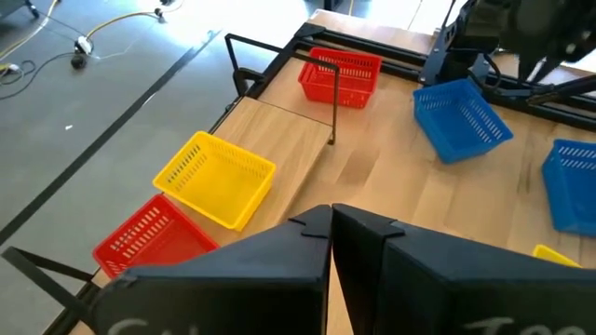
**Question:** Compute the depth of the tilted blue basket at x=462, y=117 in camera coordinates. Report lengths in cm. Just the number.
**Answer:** 59.9

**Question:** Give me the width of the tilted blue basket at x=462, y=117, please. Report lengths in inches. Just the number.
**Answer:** 4.8

